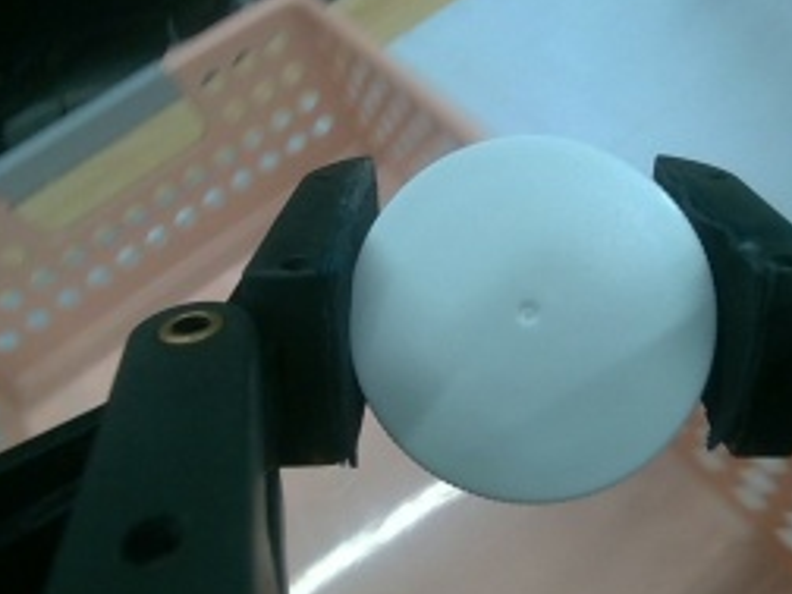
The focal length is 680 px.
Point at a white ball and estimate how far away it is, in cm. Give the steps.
Pixel: (535, 281)
Edge pixels: (534, 139), (534, 501)
Size in the image = 501 - 139 = 362 px
Physical size ~ 4.8 cm
Depth = focal length * physical size / size in the image = 680 * 4.8 / 362 = 9.0 cm
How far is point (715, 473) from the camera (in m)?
0.21
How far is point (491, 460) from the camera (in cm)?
8.8
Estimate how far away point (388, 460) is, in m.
0.24
